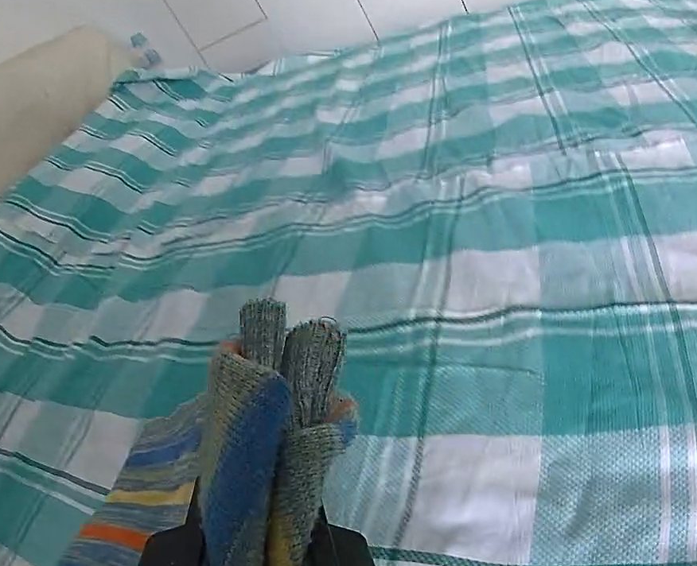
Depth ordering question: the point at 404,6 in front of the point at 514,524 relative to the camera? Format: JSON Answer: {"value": false}
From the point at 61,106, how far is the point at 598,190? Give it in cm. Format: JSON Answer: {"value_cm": 124.1}
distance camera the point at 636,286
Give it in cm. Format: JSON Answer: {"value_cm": 29.3}
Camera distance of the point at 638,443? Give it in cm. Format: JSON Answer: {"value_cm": 21.5}
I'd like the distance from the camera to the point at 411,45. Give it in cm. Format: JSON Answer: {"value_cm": 102.3}
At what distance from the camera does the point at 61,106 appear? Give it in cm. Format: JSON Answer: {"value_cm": 107.8}
